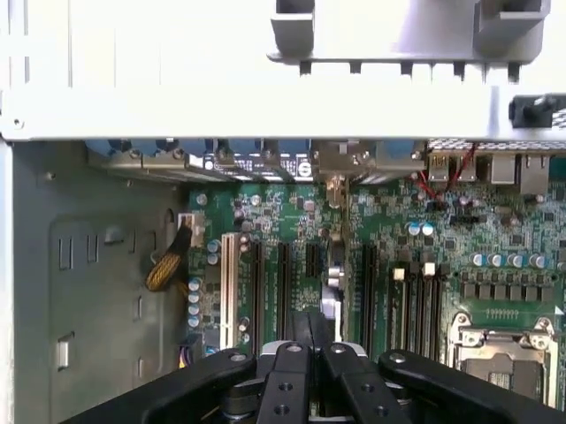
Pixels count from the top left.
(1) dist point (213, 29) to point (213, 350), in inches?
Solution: approximately 9.8in
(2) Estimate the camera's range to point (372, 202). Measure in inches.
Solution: approximately 9.9in
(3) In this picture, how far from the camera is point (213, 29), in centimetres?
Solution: approximately 27.7cm
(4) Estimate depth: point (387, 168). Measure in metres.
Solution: approximately 0.145m
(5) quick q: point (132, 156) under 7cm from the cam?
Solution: no
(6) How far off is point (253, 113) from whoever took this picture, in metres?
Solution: approximately 0.107m
